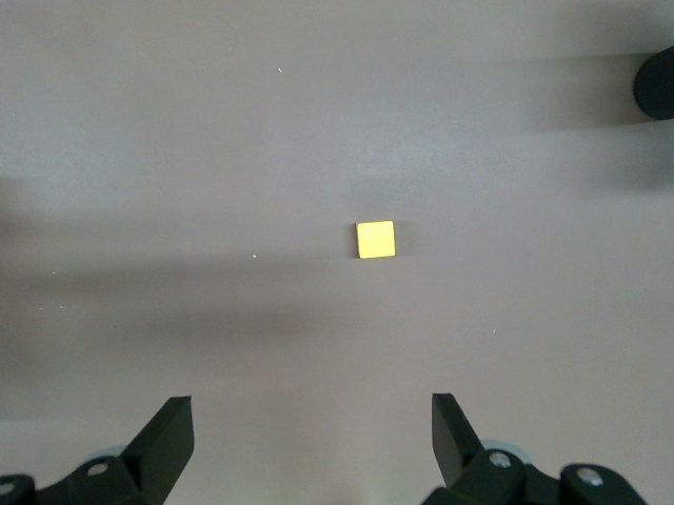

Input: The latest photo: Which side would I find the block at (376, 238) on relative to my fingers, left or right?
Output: right
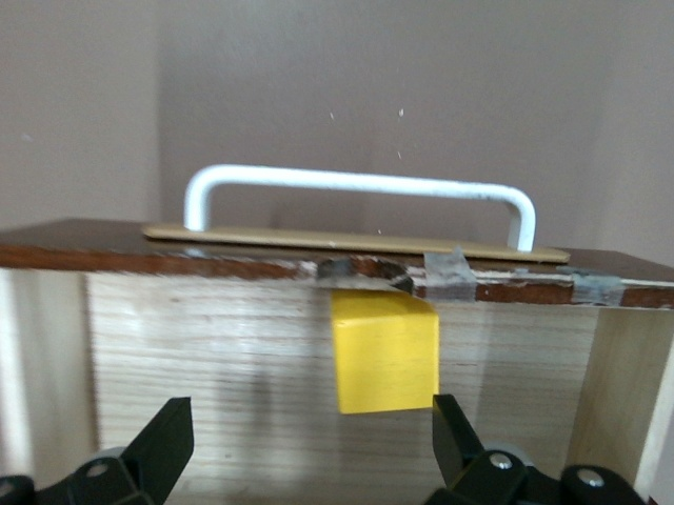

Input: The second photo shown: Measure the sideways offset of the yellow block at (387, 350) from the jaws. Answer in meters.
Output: right by 0.033 m
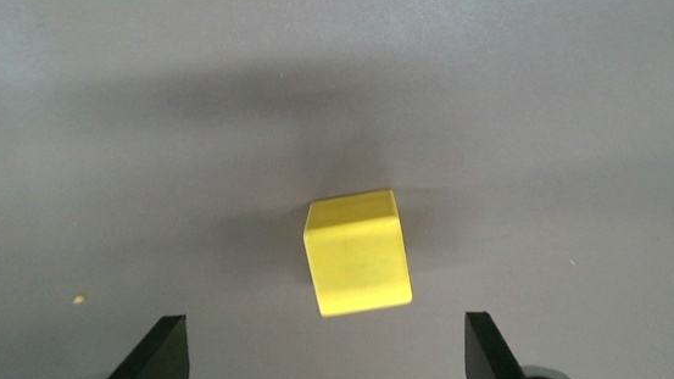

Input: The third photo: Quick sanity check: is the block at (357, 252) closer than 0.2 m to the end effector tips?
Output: yes
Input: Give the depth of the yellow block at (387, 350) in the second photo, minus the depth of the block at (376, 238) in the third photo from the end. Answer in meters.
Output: -0.387 m
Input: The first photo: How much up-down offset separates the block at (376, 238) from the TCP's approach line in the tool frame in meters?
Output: up by 0.034 m
